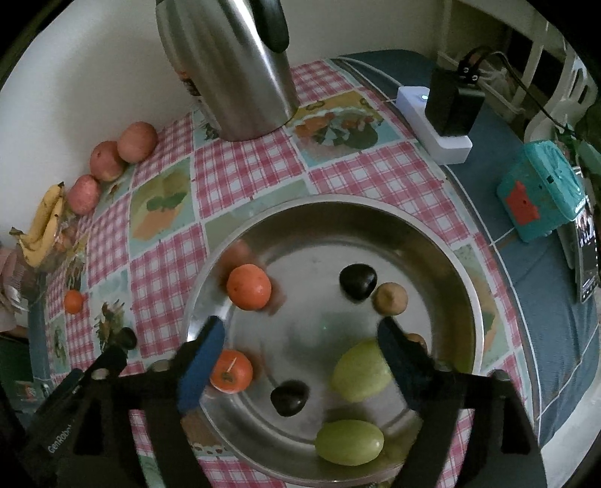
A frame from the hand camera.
the point at (175, 324) distance from viewpoint: 8 inches.
the point at (364, 212) camera depth: 7 inches.
the point at (394, 437) depth (from camera): 5 inches.
Distance (the point at (271, 433), the point at (291, 266)): 6 inches.
the point at (234, 361) z distance from camera: 6 inches.
